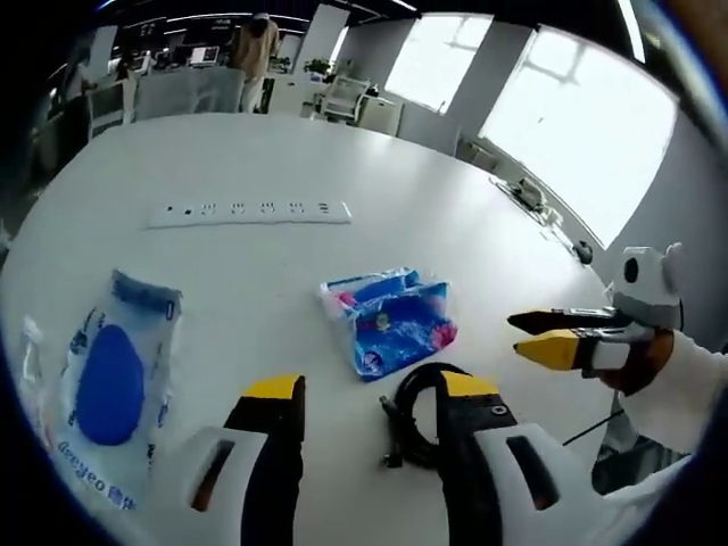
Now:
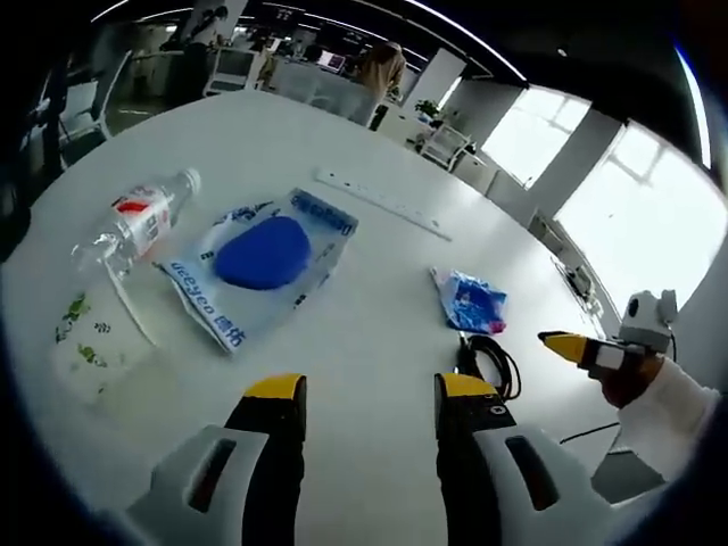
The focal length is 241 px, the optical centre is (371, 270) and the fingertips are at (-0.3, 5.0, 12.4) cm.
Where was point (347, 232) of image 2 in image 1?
[171, 314]
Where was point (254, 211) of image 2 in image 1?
[84, 332]
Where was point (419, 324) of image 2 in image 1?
[319, 389]
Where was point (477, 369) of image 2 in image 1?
[416, 429]
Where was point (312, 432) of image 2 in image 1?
out of view
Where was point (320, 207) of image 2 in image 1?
[136, 291]
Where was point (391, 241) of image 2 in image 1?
[257, 270]
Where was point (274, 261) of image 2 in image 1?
[117, 399]
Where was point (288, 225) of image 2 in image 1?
[114, 337]
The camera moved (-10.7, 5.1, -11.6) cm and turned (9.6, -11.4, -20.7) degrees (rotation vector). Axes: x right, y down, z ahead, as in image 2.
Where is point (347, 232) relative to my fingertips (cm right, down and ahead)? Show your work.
Same point in image 1: (171, 314)
Lens distortion: too large to triangulate
Depth ≈ 28.5 cm
Right of the camera = (x - centre x) * depth / focal length = (347 - 371) * 28.5 / 241 = -2.8 cm
Down from the camera = (y - centre y) * depth / focal length = (232 - 270) * 28.5 / 241 = -4.5 cm
Offset = (right, down, depth) - fingertips = (-2.8, -4.5, 28.5) - (-0.3, 5.0, 12.4) = (-2.5, -9.5, 16.1) cm
Between the fingers? no
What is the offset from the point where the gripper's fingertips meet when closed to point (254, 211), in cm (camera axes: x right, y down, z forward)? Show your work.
Same point in image 1: (84, 332)
Lens distortion: too large to triangulate
Depth ≈ 25.1 cm
Right of the camera ≈ -13.6 cm
Down from the camera ≈ -6.9 cm
Offset = (right, down, depth) - fingertips = (-13.6, -6.9, 25.1) - (-0.3, 5.0, 12.4) = (-13.3, -11.9, 12.7) cm
Between the fingers? no
